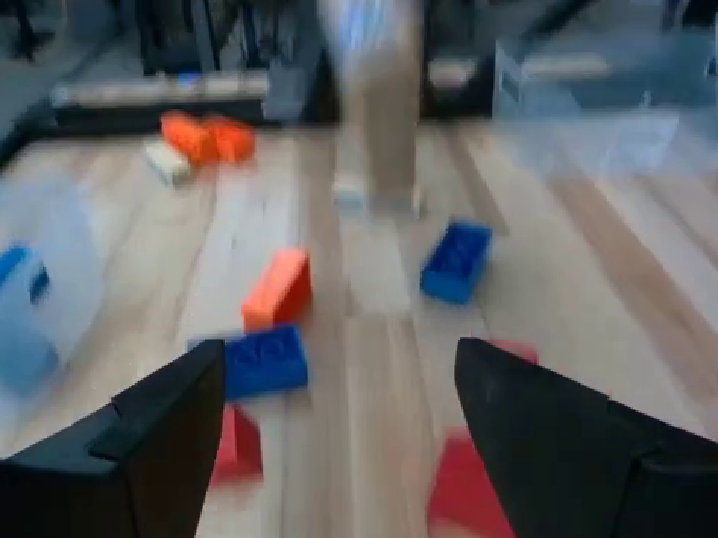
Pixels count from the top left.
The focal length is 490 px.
> Which direction, left or right from the camera's perspective, does the blue block at (453, 268) travel if someone pushes it directly toward the orange block at (275, 304)?
left
> To move the view from the orange block at (275, 304) over to the blue block at (453, 268), should the camera pan left or right?
right
